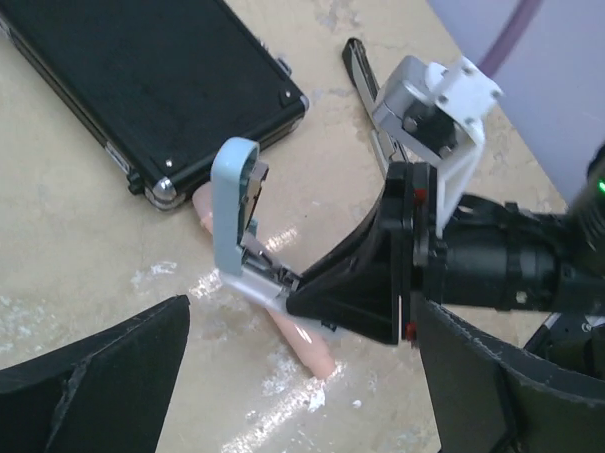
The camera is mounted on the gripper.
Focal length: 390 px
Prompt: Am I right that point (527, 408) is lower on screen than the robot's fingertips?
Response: yes

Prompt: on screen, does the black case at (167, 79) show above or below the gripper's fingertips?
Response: above

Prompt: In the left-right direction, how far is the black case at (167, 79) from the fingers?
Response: 14.5 centimeters to the left

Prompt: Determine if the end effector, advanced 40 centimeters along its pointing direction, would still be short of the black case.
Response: no

